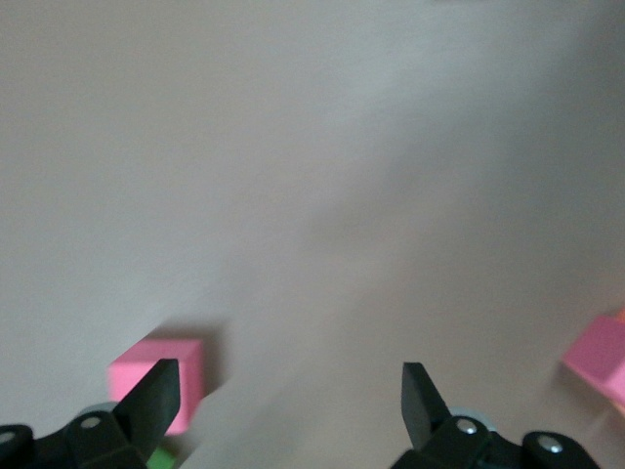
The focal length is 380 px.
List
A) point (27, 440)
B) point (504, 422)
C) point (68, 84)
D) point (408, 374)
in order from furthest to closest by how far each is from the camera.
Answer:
point (504, 422) → point (68, 84) → point (408, 374) → point (27, 440)

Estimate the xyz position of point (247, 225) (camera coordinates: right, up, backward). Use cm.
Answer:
(-6.5, 1.3, -36.3)

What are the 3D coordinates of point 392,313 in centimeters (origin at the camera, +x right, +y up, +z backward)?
(7.5, -7.3, -37.2)

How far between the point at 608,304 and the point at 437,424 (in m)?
0.370

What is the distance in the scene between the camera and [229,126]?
0.356 m

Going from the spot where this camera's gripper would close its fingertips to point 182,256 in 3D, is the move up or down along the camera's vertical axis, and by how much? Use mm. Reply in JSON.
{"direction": "up", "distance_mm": 45}

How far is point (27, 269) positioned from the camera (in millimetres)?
361

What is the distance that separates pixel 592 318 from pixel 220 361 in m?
0.375

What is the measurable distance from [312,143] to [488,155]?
0.559 ft

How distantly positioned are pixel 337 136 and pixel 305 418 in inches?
11.01

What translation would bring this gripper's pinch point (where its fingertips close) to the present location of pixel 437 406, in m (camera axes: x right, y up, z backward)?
(0.048, 0.010, 0.047)

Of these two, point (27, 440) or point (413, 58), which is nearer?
point (27, 440)

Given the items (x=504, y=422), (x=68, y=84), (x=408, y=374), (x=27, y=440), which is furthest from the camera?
(x=504, y=422)

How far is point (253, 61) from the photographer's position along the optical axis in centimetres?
35.3

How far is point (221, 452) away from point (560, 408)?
0.348 metres

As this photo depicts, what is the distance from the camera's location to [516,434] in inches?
15.14

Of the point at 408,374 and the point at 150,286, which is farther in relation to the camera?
the point at 150,286

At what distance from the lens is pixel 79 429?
10.1 cm

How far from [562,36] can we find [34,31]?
0.494 meters

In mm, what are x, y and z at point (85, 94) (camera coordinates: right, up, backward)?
(-215, 135, -351)

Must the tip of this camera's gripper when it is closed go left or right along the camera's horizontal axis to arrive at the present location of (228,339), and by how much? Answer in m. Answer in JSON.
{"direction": "left", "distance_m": 0.075}

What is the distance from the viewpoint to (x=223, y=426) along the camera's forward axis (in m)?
0.376

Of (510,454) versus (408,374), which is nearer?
(510,454)

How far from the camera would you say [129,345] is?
0.369 metres

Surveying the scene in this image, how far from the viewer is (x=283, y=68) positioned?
35.4 cm

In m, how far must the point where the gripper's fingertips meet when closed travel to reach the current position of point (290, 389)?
0.229

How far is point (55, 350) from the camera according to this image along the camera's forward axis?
36.7 centimetres
